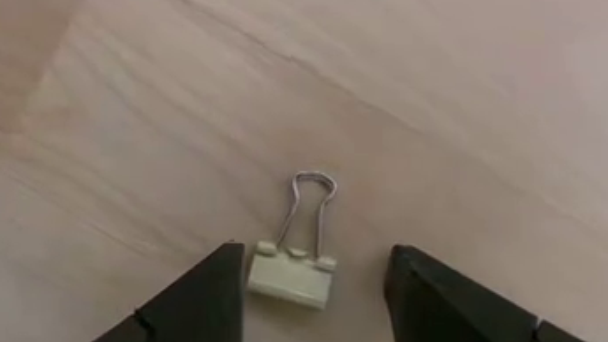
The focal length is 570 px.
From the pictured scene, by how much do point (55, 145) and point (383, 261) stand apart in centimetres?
6.8

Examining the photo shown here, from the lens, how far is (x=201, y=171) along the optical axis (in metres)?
0.110

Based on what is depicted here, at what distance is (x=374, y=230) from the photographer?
0.110 metres

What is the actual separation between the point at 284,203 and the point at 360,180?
0.015 m

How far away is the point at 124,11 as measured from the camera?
0.362ft

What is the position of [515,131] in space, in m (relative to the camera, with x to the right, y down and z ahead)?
(0.040, -0.008, 0.111)

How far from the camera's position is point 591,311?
0.361 feet

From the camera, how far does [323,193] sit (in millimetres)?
110

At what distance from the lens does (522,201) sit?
110mm

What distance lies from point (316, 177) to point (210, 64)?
0.098ft

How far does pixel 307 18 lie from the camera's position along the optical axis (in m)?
0.111

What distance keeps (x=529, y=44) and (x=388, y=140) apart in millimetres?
32

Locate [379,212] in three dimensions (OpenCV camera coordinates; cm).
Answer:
(1.4, 0.8, 11.0)

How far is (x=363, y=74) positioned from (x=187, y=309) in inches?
2.29

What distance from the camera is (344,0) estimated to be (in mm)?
111

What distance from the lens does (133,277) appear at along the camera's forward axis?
109 mm

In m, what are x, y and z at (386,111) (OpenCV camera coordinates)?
(0.016, -0.011, 0.110)
